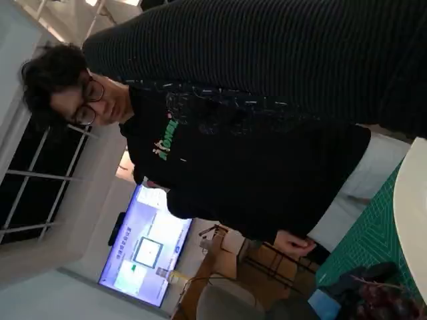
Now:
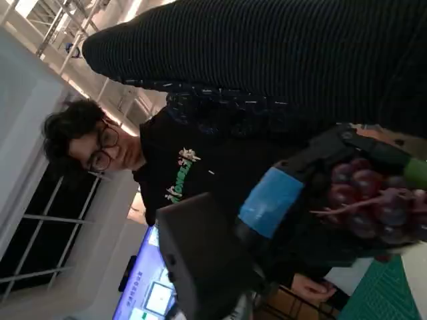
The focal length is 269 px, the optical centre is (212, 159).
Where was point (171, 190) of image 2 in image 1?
[159, 144]
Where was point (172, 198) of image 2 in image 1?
[160, 152]
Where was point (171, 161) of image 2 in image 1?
[161, 113]
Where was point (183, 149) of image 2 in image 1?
hidden
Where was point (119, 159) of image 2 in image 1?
[106, 115]
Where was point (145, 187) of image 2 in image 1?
[132, 141]
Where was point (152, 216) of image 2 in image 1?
[141, 172]
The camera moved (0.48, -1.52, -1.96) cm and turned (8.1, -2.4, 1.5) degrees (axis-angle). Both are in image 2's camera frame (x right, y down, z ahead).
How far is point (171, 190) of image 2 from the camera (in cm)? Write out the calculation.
Same point in image 1: (159, 144)
Lens distortion: small
With the camera's turn undone = (159, 144) rotated by (-8.1, 2.4, -1.5) degrees = (171, 183)
Shift in y = 183 - 190 = -7 px, too small to triangulate
Depth ≈ 69.3 cm
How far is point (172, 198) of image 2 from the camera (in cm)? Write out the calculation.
Same point in image 1: (160, 152)
Lens distortion: small
With the camera's turn undone = (160, 152) rotated by (-8.1, 2.4, -1.5) degrees = (172, 191)
Shift in y = 191 - 198 = -7 px, too small to triangulate
Depth ≈ 69.3 cm
